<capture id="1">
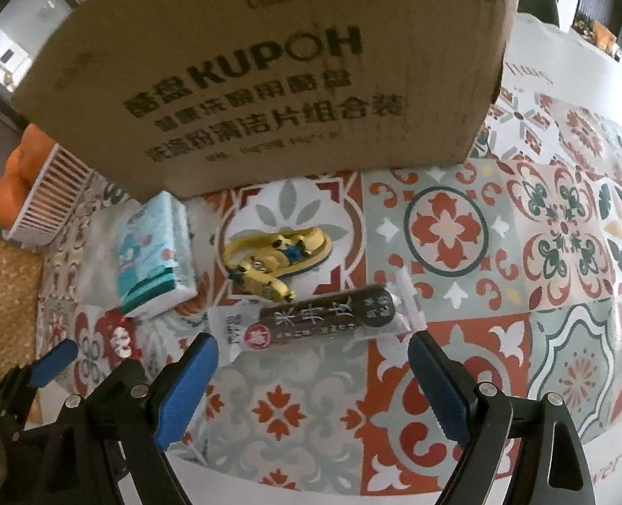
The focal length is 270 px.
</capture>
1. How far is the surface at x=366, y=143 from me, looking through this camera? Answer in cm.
12.7cm
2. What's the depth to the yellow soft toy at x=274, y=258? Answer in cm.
13.1cm
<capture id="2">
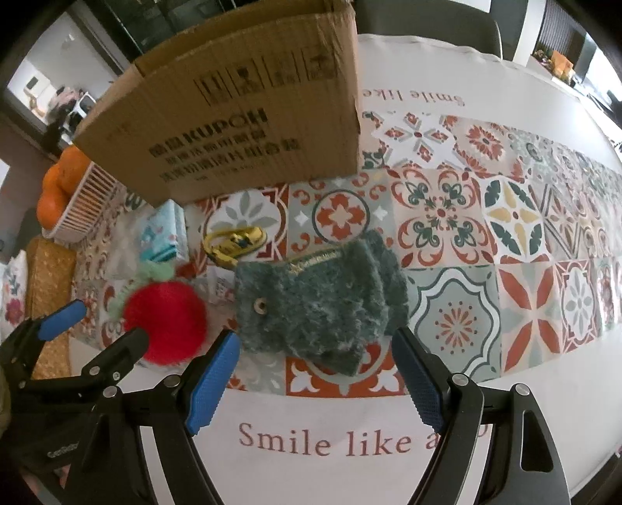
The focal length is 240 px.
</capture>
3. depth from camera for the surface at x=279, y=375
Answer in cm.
17.7cm
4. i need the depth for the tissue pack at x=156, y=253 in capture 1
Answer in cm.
13.7cm
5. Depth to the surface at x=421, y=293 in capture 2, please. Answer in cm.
17.6cm
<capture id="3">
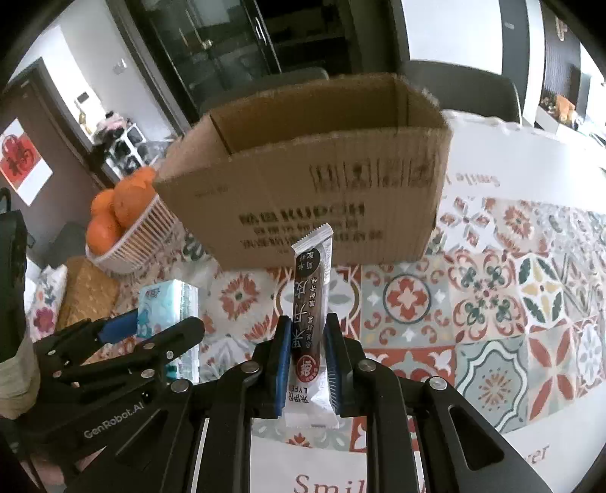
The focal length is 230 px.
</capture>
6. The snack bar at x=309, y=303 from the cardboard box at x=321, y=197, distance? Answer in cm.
8.1cm
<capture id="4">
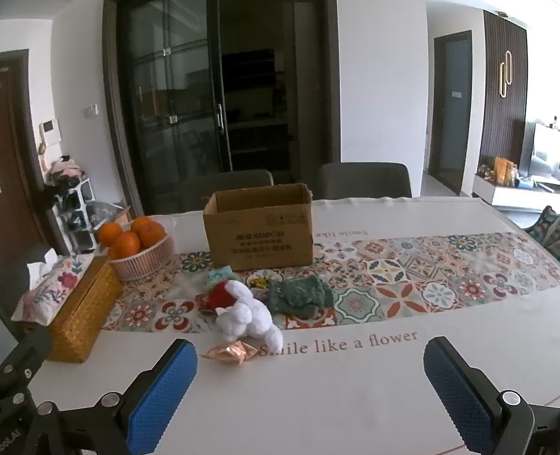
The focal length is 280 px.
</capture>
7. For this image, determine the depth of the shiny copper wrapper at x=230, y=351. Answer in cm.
37.9cm
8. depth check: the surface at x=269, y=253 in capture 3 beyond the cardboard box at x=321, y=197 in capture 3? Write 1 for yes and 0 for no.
1
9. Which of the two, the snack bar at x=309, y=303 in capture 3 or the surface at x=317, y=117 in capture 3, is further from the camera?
The surface at x=317, y=117 in capture 3
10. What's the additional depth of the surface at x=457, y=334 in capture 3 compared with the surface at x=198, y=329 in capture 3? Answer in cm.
4.4cm
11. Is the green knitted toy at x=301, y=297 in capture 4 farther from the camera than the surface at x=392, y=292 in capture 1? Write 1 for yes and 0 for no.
1
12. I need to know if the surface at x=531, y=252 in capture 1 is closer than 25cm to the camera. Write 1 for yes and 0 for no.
1
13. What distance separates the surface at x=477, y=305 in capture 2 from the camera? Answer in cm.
16.4cm
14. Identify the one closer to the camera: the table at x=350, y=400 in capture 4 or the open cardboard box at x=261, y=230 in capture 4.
The table
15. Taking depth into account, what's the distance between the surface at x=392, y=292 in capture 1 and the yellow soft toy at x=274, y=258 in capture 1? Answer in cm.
6.1cm
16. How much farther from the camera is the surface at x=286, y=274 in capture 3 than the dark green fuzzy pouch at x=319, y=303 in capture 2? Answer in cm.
11.0cm
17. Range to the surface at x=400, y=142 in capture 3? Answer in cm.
11.6cm
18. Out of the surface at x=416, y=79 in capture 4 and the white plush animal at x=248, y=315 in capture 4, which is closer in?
The white plush animal at x=248, y=315 in capture 4
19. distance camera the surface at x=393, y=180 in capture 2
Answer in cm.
20.4cm
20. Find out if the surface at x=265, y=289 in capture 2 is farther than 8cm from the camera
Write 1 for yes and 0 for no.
1
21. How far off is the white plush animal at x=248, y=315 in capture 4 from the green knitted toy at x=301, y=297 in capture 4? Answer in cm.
11.5cm
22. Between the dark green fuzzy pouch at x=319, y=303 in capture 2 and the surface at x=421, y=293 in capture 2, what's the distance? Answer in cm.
8.5cm
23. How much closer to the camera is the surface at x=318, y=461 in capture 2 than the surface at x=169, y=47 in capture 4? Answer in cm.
132.2cm
